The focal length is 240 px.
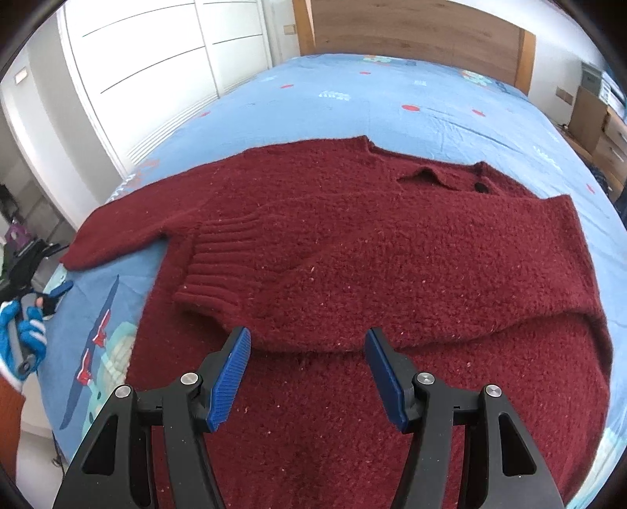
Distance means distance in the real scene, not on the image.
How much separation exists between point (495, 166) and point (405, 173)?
19.1cm

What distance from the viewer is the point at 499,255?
165mm

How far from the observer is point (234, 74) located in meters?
1.03

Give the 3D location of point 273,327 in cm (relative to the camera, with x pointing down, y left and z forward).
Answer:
(3.9, 2.3, 15.5)

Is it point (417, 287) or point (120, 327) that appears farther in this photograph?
point (120, 327)

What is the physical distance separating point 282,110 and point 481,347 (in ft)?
1.72

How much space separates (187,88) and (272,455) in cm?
130.5

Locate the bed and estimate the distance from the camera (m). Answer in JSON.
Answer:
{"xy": [392, 102], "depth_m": 0.425}

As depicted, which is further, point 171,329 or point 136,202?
point 136,202

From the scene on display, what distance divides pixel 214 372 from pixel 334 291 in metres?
0.11

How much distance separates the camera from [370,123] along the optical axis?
1.166 ft

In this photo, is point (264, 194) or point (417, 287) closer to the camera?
point (417, 287)

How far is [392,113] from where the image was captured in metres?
0.39

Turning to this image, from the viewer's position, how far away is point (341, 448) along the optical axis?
0.12 metres

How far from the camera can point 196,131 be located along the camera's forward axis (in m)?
0.43

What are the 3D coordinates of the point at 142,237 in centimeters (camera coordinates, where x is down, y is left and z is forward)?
(-3.8, 20.5, 24.6)

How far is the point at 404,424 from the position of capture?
6.1 centimetres

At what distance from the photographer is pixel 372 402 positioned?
134 millimetres
